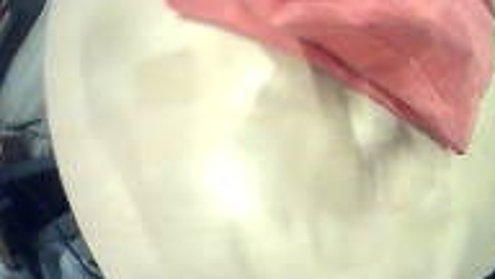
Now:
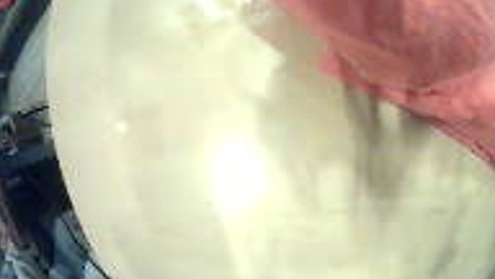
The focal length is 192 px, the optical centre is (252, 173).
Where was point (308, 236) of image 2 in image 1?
[363, 179]
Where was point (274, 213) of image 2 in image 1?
[326, 154]
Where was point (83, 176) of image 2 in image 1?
[83, 157]
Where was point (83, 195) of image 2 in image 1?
[81, 180]
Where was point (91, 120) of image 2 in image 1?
[98, 85]
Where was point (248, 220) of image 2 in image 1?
[297, 169]
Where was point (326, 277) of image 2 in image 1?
[383, 231]
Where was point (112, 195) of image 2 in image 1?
[119, 170]
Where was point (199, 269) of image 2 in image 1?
[233, 250]
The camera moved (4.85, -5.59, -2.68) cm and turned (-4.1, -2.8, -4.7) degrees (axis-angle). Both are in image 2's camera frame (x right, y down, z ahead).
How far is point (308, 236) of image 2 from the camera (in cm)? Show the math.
Same point in image 1: (363, 179)
Lens distortion: too large to triangulate
Estimated depth: about 17.0 cm
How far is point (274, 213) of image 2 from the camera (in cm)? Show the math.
Same point in image 1: (326, 154)
Lens distortion: small
Without the rotation = (326, 154) rotated by (4.1, 2.8, 4.7) degrees = (340, 146)
Shift in y = 146 - 213 = -67 px
Pixels from centre = 146 - 173 = -27 px
Depth = (focal length * move down - pixels from centre * move ahead) / shift = (192 * (-5.59) - (-27) * (-2.68)) / (-67) = (-1073.28 - 72.36) / (-67) = -1145.64 / (-67) = 17.1 cm
